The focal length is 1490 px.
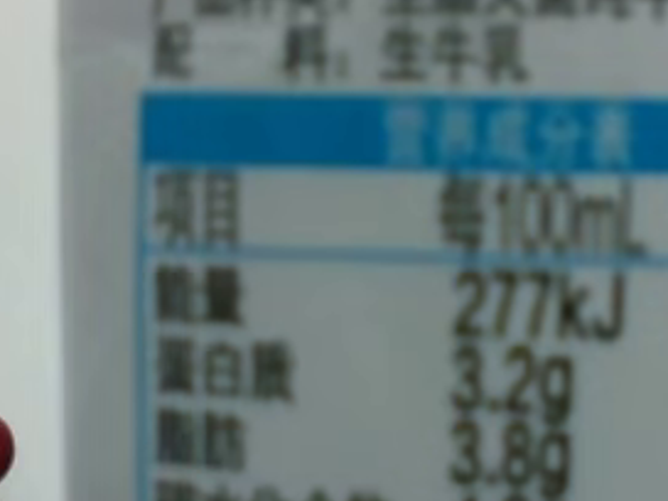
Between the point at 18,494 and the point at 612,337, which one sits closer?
the point at 612,337

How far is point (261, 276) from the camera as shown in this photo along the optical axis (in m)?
0.069

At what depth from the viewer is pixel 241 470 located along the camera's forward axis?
7.0cm

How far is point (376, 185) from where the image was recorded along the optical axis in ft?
0.224

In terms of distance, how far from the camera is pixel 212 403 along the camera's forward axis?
0.070 m

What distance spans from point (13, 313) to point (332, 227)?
33.2 cm

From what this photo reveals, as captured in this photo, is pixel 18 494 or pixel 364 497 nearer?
pixel 364 497

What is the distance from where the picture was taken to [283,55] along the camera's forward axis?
0.069m

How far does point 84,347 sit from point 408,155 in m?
0.018

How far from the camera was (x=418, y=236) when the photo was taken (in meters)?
0.068

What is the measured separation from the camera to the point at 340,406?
0.069 meters

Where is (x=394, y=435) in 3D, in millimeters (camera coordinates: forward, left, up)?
(69, -3, -9)

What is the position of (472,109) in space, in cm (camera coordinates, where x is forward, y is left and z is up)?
(6.8, -0.6, 0.6)

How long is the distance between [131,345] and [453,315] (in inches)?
0.60

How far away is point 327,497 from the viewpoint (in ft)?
0.227

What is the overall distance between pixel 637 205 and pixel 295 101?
0.053 feet

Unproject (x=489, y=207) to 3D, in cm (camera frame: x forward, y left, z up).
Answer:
(6.8, -0.7, 0.2)

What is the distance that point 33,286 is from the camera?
0.395 metres

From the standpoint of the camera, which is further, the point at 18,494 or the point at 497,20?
the point at 18,494

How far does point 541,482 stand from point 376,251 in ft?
0.043
